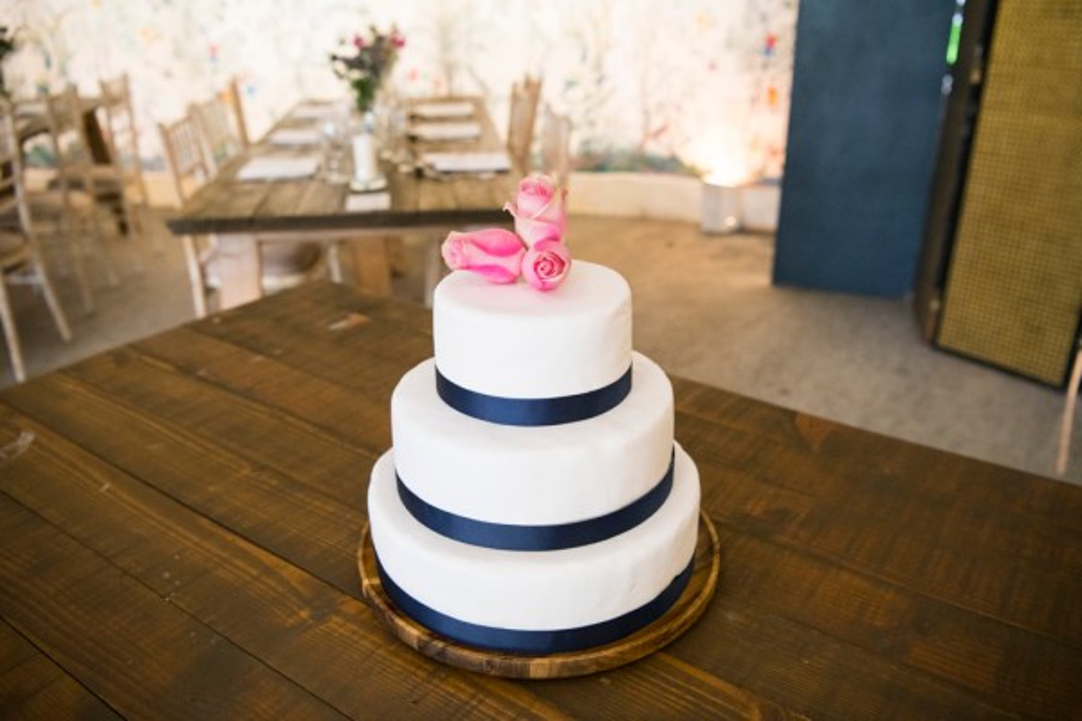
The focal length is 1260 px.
Operator: How far is the navy ribbon on middle tier at pixel <536, 534> from where the picture was taken?
Robot: About 99.3 centimeters from the camera.
Operator: Depth to the three-tier wedding cake at pixel <534, 456>, please.
Robot: 96.9 centimeters from the camera.
Operator: Distance of the round wooden cake stand at pixel <552, 662> from the lens?
Robot: I'd say 98.6 centimeters.
Operator: From the camera's point of view, which is nearer: the point at <379, 390> or the point at <190, 610>?
Robot: The point at <190, 610> sits closer.
